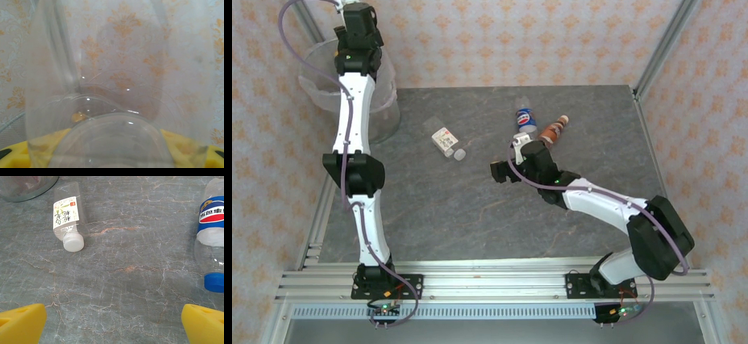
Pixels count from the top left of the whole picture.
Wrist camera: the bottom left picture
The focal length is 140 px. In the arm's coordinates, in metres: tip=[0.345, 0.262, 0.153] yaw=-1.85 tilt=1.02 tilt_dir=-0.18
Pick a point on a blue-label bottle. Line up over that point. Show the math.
Blue-label bottle: pixel (212, 243)
Spot straight below the gripper: (127, 329)
Error right in the picture: about 0.138 m
Error up in the picture: about 0.110 m
Picture right, in the arm's axes = (cos(yaw), sin(yaw)) = (cos(-1.85), sin(-1.85)) = (-0.276, -0.961)
Picture up, in the arm's axes = (-sin(yaw), cos(yaw)) = (0.961, -0.276)
Move = error right * picture right + error up * picture up = 0.138 * (-0.276, -0.961) + 0.110 * (0.961, -0.276) = (0.068, -0.163) m
New position = tip + move = (0.345, 0.262) + (0.068, -0.163) = (0.413, 0.099) m
Distance to move = sqrt(0.068^2 + (-0.163)^2) = 0.177 m
Lined up before moving (within 0.02 m)? 0.177 >= 0.02, so no
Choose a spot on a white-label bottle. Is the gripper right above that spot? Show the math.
White-label bottle: pixel (67, 215)
Spot straight below the gripper: (127, 329)
Error right in the picture: about -0.110 m
Error up in the picture: about 0.210 m
Picture right, in the arm's axes = (cos(yaw), sin(yaw)) = (cos(-1.85), sin(-1.85)) = (-0.276, -0.961)
Picture up, in the arm's axes = (-sin(yaw), cos(yaw)) = (0.961, -0.276)
Move = error right * picture right + error up * picture up = -0.110 * (-0.276, -0.961) + 0.210 * (0.961, -0.276) = (0.232, 0.048) m
New position = tip + move = (0.345, 0.262) + (0.232, 0.048) = (0.577, 0.310) m
Distance to move = sqrt(0.232^2 + 0.048^2) = 0.237 m
Lined up (within 0.02 m)? 0.237 >= 0.02, so no
